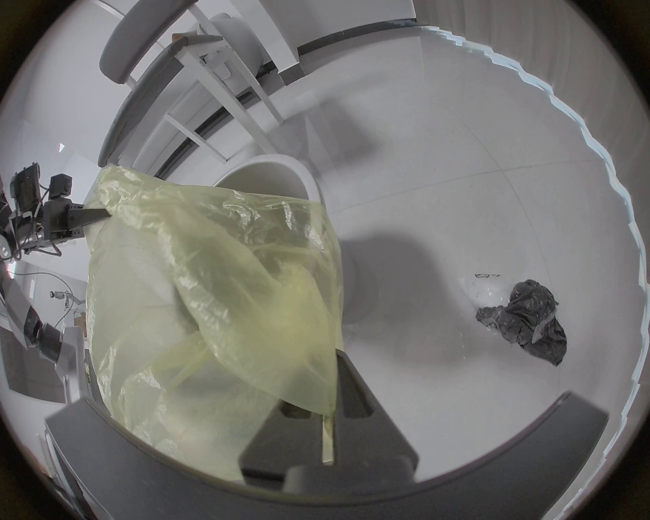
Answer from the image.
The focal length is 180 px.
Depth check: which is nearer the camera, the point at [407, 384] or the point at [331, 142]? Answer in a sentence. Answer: Weighing the point at [407, 384] against the point at [331, 142] for camera distance, the nearer is the point at [407, 384].
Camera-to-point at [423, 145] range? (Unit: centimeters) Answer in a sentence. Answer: From the lens, the point at [423, 145] is about 36.0 cm away.
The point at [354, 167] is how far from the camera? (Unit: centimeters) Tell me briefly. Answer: The point at [354, 167] is at a depth of 41.8 cm.
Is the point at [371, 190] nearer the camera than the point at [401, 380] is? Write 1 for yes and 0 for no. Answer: 0
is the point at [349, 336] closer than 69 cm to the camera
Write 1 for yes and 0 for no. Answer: 1
